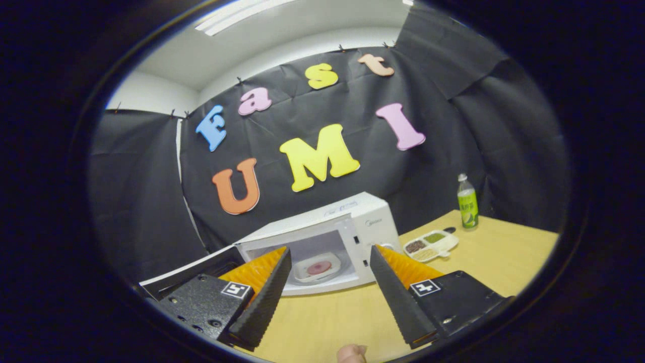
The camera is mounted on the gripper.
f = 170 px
Which one's further back, the point at 435,224 or the point at 262,297?
The point at 435,224
Which one's further back, the point at 330,164 or the point at 431,264?
The point at 330,164
In this picture, how far from the camera is the point at 344,186?
75.7 cm
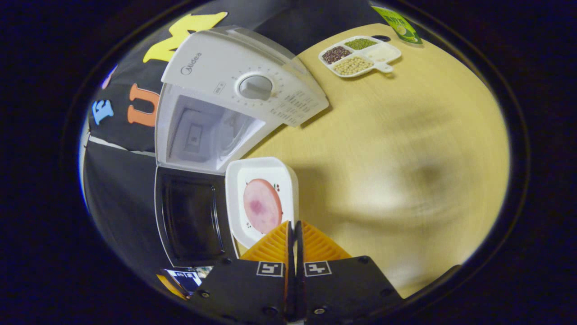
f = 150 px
Which one's further back, the point at 253,80 or the point at 335,237?
The point at 335,237
Which one's further back, the point at 189,155 or the point at 250,228?
The point at 189,155
In this picture, how far from the camera is the point at 213,88?
12.6 cm
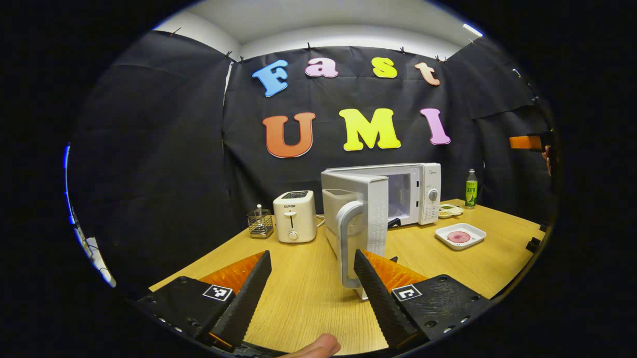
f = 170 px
Which one's further back, the point at 202,214 or the point at 389,255?
The point at 202,214
Which one's further back, the point at 298,158 or the point at 225,271?
The point at 298,158
In this picture, how far from the camera is the point at 412,274?
8.3 cm
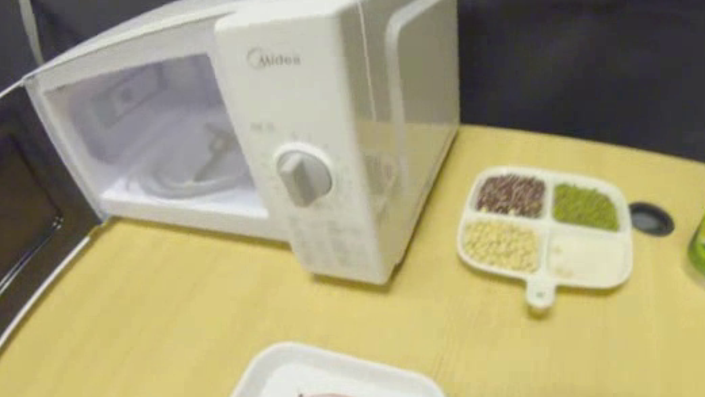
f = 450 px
Which one's further back, the point at 518,312 or the point at 238,90?
The point at 518,312
Which one's further back, the point at 518,363 or the point at 675,102?
The point at 675,102
In this picture, how far from the camera is the point at 658,119?
52.0 cm
